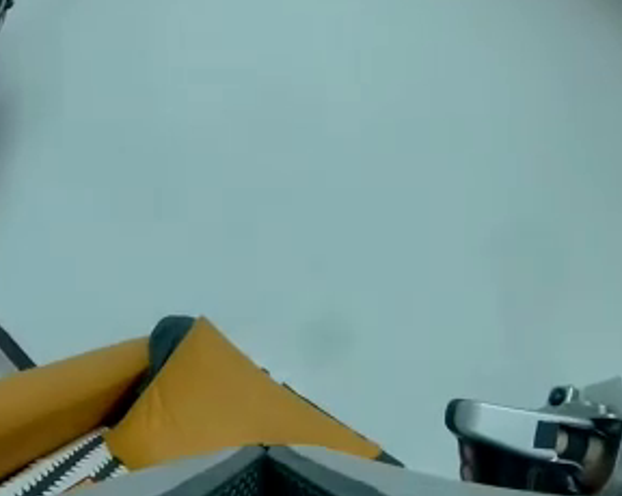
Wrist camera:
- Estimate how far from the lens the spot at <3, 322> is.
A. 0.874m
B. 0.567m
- A.
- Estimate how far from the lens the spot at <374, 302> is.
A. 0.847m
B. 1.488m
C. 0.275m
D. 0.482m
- A.
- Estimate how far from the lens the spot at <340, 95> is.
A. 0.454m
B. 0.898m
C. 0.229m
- B.
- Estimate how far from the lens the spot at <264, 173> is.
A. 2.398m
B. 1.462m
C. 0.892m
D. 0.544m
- C.
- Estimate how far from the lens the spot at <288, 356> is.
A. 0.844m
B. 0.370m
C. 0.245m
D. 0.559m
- A.
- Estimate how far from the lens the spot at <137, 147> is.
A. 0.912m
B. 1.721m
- A.
